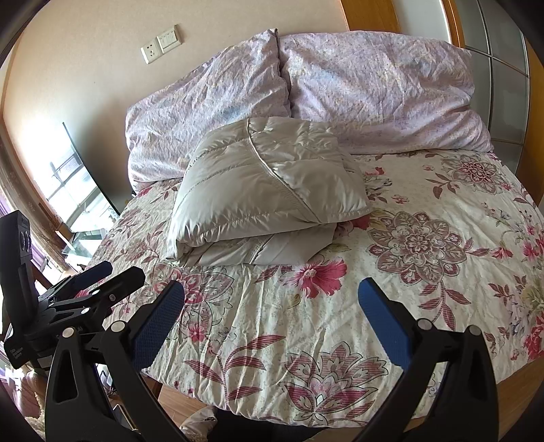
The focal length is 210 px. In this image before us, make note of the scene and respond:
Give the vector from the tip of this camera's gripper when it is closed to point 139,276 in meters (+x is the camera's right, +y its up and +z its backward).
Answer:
(-0.107, -0.009, -0.011)

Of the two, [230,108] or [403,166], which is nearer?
[403,166]

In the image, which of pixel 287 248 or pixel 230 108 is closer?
pixel 287 248

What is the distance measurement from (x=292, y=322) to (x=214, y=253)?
0.141 metres

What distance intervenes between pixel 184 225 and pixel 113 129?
916 mm

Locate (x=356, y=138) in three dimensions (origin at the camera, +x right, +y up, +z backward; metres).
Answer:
(0.196, 0.189, -0.427)

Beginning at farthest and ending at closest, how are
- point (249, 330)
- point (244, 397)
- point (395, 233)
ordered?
point (395, 233), point (249, 330), point (244, 397)

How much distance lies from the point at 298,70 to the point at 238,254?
43.6 centimetres

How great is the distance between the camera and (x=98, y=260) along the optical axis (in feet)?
1.399

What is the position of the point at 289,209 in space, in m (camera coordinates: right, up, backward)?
(0.020, 0.013, -0.241)

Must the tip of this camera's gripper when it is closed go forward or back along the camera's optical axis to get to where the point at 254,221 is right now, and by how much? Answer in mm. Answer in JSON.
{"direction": "forward", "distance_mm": 109}

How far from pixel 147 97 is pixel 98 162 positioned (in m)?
0.638

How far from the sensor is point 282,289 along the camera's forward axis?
25.3cm

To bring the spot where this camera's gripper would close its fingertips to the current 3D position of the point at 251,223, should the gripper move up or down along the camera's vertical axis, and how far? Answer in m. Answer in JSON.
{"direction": "up", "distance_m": 0.033}

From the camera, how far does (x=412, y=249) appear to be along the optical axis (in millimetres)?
236

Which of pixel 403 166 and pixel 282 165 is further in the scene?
pixel 403 166

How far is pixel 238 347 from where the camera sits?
209mm

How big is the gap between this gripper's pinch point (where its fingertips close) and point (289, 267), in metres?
0.153

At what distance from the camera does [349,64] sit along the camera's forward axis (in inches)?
14.06

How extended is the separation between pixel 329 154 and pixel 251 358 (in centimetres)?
29.1

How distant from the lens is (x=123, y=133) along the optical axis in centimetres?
73.1

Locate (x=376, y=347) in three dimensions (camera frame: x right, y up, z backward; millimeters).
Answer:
(109, -132, -169)

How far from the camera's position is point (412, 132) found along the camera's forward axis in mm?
365

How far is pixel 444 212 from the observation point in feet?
0.831

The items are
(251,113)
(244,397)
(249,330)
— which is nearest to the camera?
(244,397)

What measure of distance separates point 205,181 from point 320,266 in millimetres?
195

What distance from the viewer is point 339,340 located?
0.617ft
